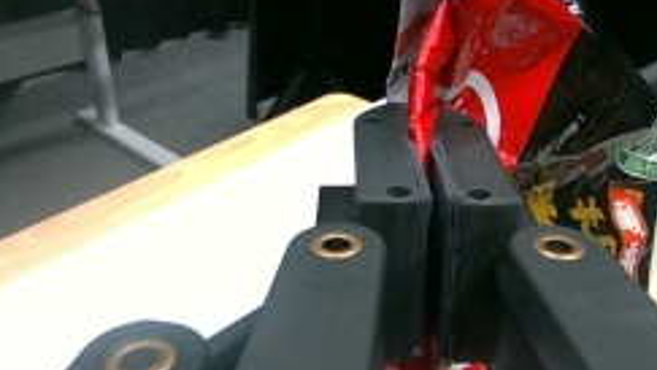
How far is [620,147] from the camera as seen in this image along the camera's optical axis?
0.135m

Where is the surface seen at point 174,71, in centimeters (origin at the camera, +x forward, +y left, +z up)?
(239.4, 60.7, 45.3)

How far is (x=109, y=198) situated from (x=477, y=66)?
1.495 feet

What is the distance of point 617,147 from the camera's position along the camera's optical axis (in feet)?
0.441

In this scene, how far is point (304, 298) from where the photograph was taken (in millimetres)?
66

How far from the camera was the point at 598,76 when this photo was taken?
0.128 m

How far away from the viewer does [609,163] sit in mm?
135

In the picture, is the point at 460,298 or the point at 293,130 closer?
the point at 460,298

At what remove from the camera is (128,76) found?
231.9cm

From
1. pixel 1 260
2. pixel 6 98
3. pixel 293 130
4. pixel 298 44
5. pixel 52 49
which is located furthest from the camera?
pixel 6 98

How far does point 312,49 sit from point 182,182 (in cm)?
104.4

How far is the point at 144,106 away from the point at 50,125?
30.2 cm

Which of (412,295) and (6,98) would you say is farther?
(6,98)

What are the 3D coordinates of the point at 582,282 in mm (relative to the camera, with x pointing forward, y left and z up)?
(66, -29, -11)

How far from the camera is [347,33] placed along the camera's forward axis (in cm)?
153.8

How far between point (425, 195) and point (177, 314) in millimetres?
330

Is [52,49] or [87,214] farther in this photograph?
[52,49]

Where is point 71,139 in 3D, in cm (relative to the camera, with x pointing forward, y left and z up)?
(192.7, 80.8, 14.6)

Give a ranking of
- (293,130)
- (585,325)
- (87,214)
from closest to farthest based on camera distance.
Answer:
(585,325), (87,214), (293,130)

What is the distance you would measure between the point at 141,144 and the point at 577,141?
1.806m

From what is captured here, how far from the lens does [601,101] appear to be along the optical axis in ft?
0.429

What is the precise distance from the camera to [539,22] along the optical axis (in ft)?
0.375
